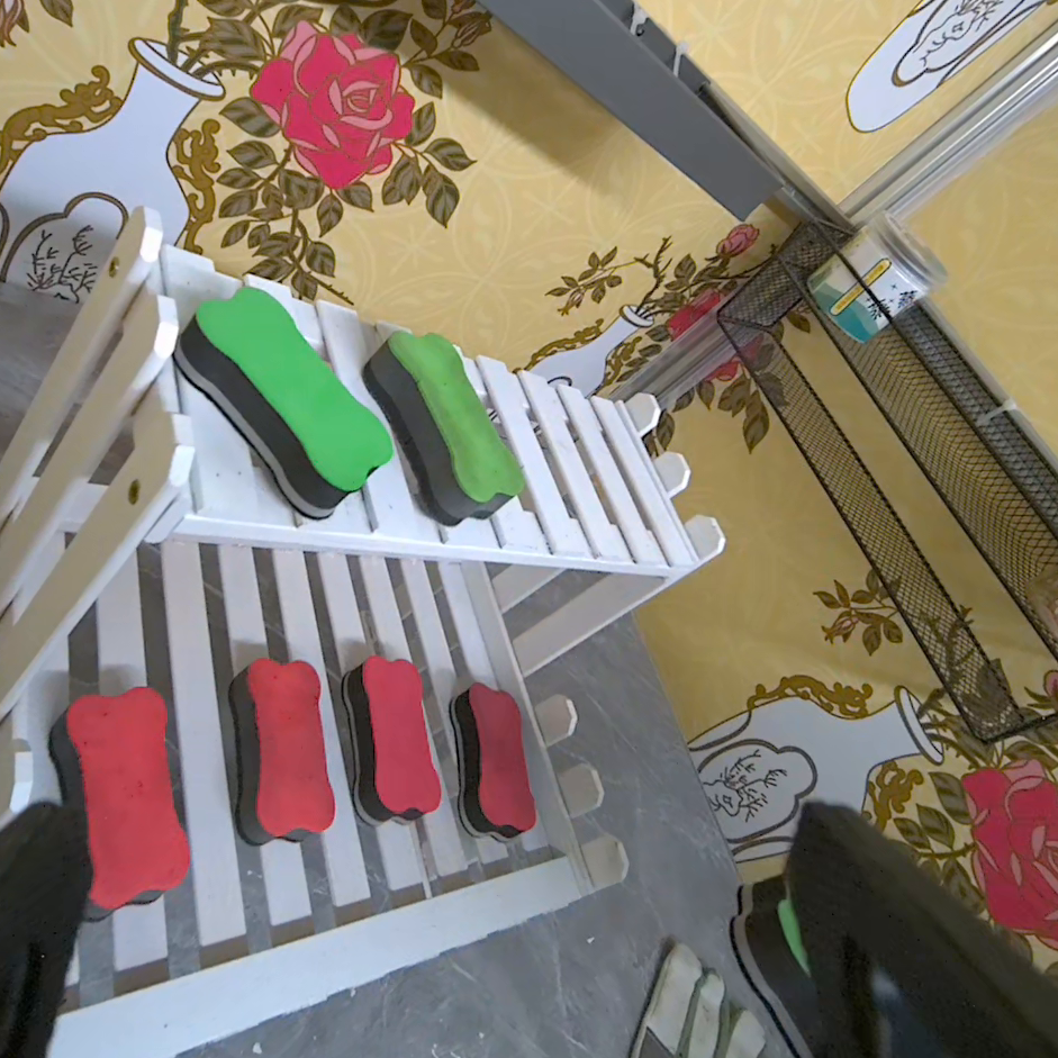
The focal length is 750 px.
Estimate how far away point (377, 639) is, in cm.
42.6
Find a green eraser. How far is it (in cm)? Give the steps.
Pixel: (245, 353)
Edges: (204, 305), (358, 488)
Size in pixels = sqrt((358 - 204)^2 + (488 - 305)^2) = 239 px
Actual size ≈ 7.0 cm
Distance = focal length * actual size / size in pixels = 750 * 7.0 / 239 = 22.0 cm
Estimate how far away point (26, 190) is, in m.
0.536
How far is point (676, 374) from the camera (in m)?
0.929
